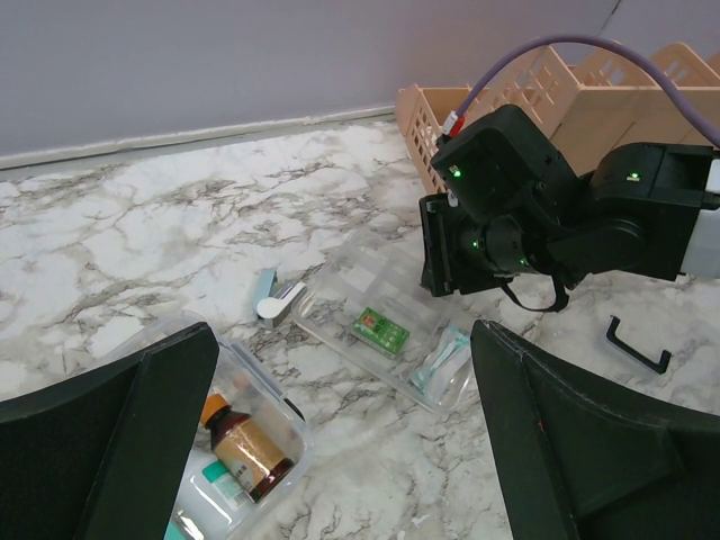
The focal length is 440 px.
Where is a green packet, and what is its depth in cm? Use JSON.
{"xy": [379, 331], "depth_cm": 48.3}
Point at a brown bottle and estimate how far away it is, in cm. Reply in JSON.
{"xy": [242, 444], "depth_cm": 37.5}
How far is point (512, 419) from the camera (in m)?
0.11
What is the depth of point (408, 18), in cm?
62.1
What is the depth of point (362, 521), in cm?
40.2
